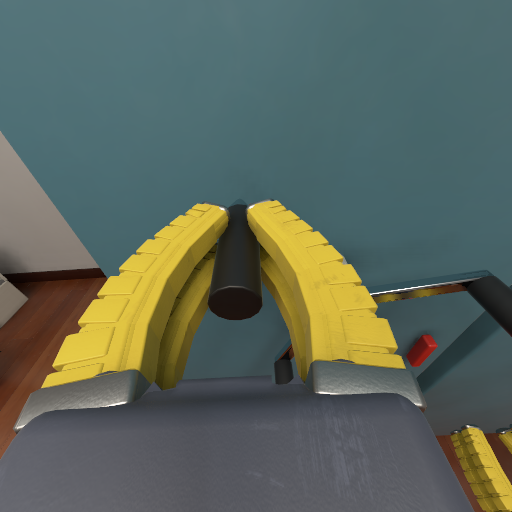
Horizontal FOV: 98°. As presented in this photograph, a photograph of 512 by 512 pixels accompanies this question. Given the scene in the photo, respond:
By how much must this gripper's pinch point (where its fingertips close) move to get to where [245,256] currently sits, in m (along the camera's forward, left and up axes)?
(-0.035, -0.006, -0.015)

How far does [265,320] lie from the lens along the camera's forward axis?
0.342 metres

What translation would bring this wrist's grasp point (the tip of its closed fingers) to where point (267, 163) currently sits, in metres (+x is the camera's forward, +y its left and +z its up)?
(0.043, -0.021, 0.065)

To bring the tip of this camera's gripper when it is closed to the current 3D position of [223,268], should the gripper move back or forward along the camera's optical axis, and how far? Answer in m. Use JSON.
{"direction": "back", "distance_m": 0.041}

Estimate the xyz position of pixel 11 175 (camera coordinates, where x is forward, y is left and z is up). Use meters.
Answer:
(1.294, 1.439, 0.474)

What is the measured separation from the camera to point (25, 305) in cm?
166.0

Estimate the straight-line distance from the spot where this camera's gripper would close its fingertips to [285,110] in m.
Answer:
0.102

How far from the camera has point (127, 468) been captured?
41 mm

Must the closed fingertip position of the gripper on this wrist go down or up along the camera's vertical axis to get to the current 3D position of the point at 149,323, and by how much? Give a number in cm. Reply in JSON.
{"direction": "down", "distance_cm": 3.6}

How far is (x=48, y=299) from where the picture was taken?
1.691 metres

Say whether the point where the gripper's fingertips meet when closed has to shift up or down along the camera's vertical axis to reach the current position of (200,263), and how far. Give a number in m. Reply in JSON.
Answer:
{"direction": "down", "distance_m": 0.019}

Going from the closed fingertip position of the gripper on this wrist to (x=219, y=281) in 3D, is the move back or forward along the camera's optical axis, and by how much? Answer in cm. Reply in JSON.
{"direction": "back", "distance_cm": 4.7}

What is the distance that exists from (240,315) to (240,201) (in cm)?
8.3

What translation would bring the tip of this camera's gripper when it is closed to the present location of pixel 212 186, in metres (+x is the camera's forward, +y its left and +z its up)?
(0.055, 0.029, 0.049)

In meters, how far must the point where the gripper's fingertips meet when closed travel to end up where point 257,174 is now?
0.077

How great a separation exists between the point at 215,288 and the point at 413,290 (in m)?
0.211

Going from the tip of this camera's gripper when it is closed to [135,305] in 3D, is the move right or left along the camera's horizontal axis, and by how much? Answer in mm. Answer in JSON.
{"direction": "left", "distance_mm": 30}

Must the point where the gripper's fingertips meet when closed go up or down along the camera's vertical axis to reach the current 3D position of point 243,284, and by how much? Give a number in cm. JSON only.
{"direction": "down", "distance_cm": 2.7}

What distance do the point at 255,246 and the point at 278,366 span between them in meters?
0.239

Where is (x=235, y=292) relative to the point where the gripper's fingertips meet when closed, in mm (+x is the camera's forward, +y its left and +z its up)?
(-50, -2, -30)
